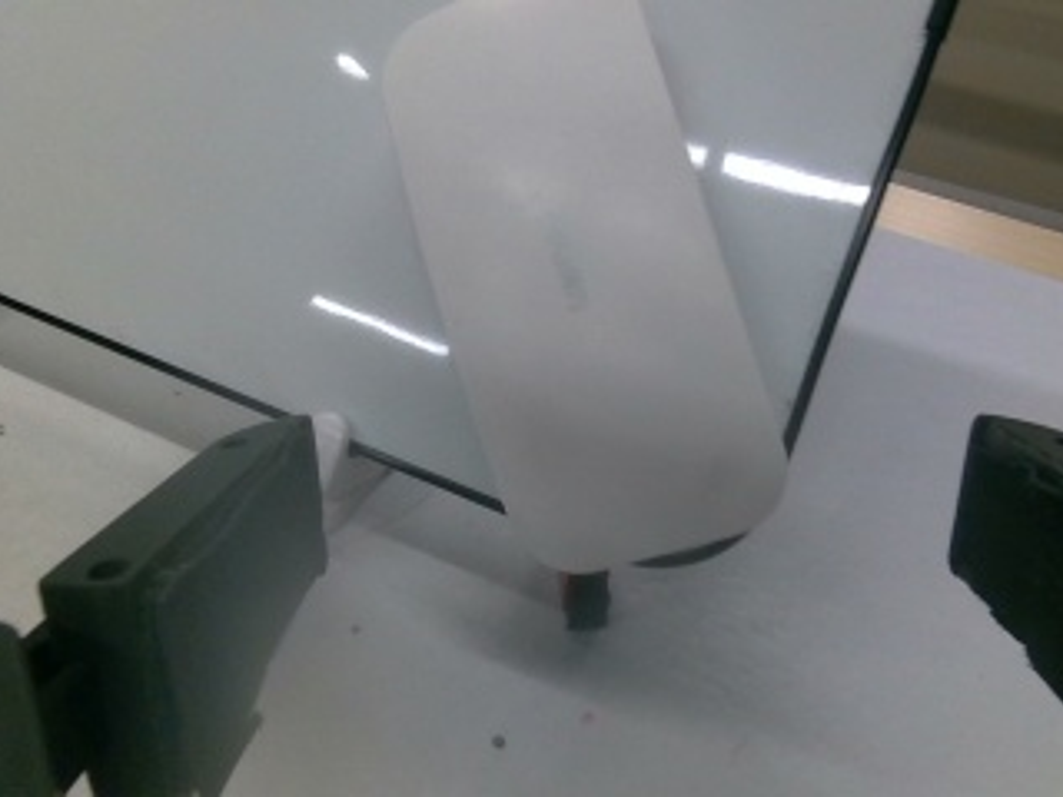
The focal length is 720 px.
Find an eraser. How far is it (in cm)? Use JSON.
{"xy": [582, 283], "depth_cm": 15.5}
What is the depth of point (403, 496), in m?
0.216
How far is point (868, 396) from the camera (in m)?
0.266
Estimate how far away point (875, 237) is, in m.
0.344
